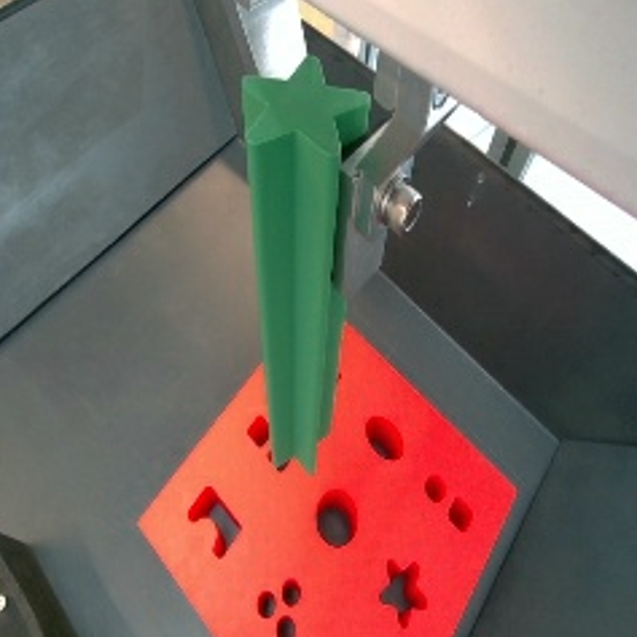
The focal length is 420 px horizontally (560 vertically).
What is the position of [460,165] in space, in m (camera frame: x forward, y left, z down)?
(0.399, -0.134, -0.108)

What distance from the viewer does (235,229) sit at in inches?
20.56

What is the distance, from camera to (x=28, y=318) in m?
0.460

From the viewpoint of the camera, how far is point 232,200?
541mm

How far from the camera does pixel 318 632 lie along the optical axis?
0.315m

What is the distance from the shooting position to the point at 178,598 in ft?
1.190

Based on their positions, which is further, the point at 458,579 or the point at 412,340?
the point at 412,340

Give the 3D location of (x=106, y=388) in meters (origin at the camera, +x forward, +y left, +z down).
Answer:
(0.434, 0.225, 0.055)

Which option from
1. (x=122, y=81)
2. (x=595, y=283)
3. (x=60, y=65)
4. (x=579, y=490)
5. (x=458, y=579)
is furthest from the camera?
(x=122, y=81)

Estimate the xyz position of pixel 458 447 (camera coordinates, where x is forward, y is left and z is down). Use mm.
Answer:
(377, -124, 86)

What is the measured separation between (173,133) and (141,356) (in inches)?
8.97

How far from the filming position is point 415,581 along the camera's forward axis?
338 mm

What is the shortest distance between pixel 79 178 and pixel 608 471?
1.950 feet

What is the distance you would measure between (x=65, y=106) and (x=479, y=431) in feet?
1.741

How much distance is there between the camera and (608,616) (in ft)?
1.033

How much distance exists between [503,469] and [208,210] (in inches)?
15.98

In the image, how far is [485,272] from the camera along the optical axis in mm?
423

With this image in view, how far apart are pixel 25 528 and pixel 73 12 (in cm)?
42.2

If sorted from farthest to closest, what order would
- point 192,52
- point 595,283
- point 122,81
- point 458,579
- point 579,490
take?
point 192,52
point 122,81
point 579,490
point 595,283
point 458,579

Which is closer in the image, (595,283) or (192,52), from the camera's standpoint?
(595,283)

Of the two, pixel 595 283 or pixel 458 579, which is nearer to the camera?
pixel 458 579

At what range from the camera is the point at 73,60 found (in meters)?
0.471

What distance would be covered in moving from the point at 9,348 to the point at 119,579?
23.5cm
